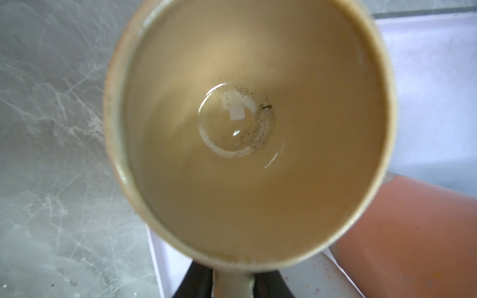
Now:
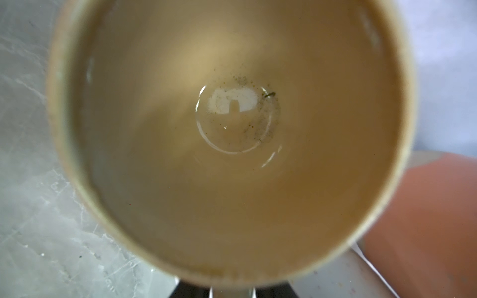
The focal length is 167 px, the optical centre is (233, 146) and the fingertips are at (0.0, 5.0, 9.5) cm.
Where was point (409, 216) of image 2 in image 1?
[375, 227]
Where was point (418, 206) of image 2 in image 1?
[381, 219]
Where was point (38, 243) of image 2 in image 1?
[1, 273]
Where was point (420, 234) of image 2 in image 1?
[383, 242]
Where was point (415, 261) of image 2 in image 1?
[380, 265]
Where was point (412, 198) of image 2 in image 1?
[376, 212]
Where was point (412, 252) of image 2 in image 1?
[378, 257]
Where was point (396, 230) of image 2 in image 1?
[365, 239]
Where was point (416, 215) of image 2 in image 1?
[380, 226]
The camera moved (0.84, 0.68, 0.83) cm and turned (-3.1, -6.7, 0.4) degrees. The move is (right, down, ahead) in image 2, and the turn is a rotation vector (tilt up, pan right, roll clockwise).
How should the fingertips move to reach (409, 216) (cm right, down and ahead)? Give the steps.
Same point in image 1: (375, 227)
Lens distortion: small
With the camera's turn undone = (375, 227) rotated by (3.1, 6.7, -0.4) degrees = (409, 224)
Disparity in y = 224 − 216 = 8 px, too small to triangulate
Depth ≈ 8.5 cm
Right of the camera ≈ 9.0 cm
Down from the camera ≈ 3.4 cm
From the fingertips = (right, down, depth) − fingertips = (9.0, 3.4, 8.5) − (0.0, 5.0, 9.5) = (9.0, -1.6, -1.0) cm
Would closing now pinch that exact spot? no
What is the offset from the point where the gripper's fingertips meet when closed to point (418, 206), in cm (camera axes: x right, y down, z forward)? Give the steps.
Same point in image 1: (381, 219)
Lens distortion: small
With the camera's turn undone = (381, 219) rotated by (3.1, 6.7, -0.4) degrees = (416, 215)
Disparity in y = 215 − 206 = 9 px, too small to triangulate
Depth ≈ 8.4 cm
Right of the camera ≈ 9.3 cm
Down from the camera ≈ 2.8 cm
From the fingertips = (right, down, depth) − fingertips = (9.3, 2.8, 8.4) − (0.0, 5.0, 9.5) = (9.3, -2.2, -1.1) cm
Would closing now pinch that exact spot? no
